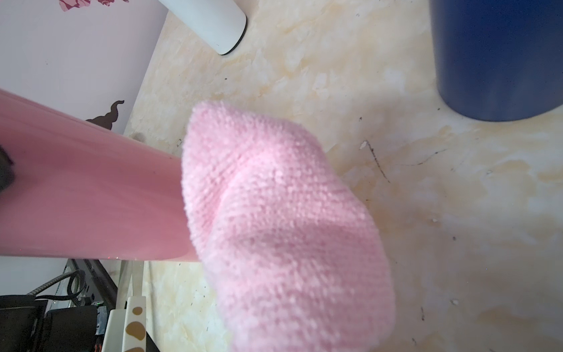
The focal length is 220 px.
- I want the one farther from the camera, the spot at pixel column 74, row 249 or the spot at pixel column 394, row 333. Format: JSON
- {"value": "spot at pixel column 394, row 333"}
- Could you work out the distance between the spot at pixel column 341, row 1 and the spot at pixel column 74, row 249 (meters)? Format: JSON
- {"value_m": 0.282}
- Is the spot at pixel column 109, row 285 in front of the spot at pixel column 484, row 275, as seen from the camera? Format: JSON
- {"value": false}
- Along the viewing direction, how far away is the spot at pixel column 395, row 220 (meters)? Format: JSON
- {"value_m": 0.146}
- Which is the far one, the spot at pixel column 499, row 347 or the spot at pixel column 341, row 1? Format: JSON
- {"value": "spot at pixel column 341, row 1"}
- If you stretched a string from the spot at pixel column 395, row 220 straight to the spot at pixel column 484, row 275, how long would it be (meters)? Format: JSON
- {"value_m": 0.047}
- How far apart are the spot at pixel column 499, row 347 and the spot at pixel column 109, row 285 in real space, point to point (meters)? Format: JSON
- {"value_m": 0.467}
